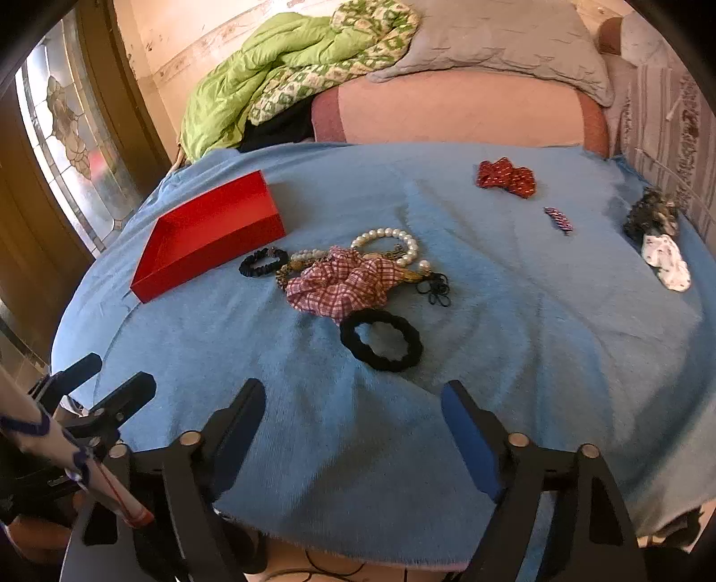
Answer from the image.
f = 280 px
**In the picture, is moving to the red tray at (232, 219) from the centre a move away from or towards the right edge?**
Away from

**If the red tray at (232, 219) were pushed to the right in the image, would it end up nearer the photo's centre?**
Yes

